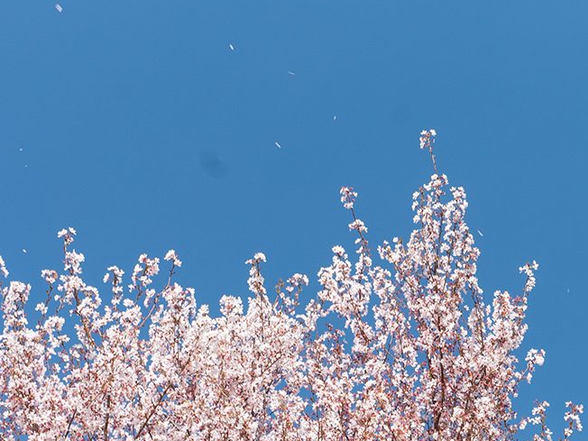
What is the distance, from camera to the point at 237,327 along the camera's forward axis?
1083 cm

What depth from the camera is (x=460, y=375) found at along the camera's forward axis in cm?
1020

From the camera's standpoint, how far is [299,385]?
37.7 ft

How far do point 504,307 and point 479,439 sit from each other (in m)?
1.51

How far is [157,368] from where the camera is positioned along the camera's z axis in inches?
389

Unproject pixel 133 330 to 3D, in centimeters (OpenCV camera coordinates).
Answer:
(-166, 115, 964)

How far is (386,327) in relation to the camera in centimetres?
1098

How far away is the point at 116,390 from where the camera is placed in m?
9.04

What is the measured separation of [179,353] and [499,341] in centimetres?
329

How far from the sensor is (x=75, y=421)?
8.93 meters

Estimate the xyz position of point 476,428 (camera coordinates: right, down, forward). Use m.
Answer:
(1.78, 2.11, 9.82)

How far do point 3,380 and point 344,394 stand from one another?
367 centimetres

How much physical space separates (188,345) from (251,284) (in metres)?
0.94

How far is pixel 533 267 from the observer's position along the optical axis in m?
10.6

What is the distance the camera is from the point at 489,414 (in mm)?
9917

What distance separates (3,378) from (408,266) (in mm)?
4569

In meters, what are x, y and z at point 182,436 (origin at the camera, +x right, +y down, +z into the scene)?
(-1.12, 2.21, 9.42)

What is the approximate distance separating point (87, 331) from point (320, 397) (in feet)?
9.25
